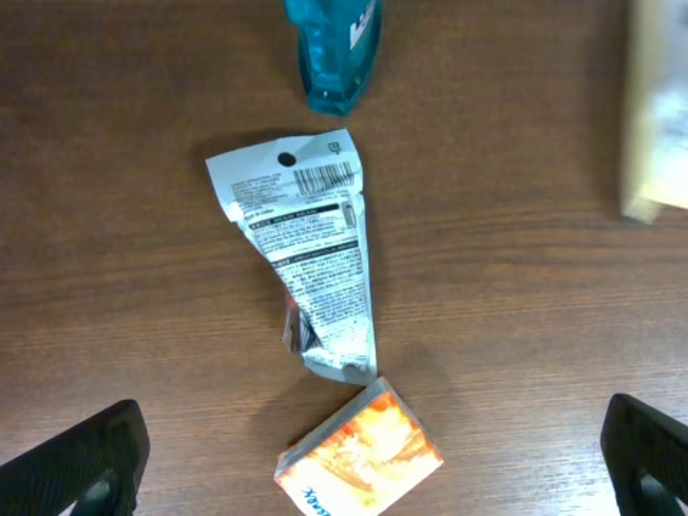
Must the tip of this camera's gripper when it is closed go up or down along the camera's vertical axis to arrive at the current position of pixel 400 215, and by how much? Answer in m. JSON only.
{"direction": "up", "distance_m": 0.058}

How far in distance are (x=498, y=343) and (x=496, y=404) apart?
36 mm

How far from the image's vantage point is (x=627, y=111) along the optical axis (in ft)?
0.870

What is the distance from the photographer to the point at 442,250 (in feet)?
0.869

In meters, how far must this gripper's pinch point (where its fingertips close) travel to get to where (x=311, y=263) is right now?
0.145

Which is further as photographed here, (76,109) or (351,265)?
(76,109)

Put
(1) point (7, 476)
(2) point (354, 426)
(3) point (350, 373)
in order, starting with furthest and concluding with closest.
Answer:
(3) point (350, 373) → (2) point (354, 426) → (1) point (7, 476)

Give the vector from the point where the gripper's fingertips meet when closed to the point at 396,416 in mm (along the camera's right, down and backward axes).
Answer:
(21, 47, -140)

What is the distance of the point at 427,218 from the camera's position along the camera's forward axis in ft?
0.868

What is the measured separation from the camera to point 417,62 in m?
0.265

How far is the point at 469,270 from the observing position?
0.265m

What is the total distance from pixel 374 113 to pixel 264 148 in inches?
2.60

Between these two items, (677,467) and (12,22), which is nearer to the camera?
(677,467)

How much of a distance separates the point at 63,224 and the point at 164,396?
10.9 cm

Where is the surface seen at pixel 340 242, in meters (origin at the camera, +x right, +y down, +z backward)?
(-0.001, -0.008, -0.242)

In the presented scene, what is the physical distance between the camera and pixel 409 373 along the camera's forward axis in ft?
0.870

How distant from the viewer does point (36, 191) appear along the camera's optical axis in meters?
0.265

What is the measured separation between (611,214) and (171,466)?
0.292 m

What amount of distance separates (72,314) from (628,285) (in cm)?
31.9

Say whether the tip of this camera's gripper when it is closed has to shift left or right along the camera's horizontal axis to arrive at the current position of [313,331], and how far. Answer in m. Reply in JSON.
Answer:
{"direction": "left", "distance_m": 0.021}

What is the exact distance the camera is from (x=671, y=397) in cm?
26.5

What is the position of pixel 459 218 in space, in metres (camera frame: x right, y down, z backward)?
(0.067, -0.023, -0.265)

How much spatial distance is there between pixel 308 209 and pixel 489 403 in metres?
0.152

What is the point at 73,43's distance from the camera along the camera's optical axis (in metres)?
0.265

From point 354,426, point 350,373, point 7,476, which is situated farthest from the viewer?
point 350,373

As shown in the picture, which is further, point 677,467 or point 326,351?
point 326,351

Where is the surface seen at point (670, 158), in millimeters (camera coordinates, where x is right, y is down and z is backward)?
(177, -54, -238)
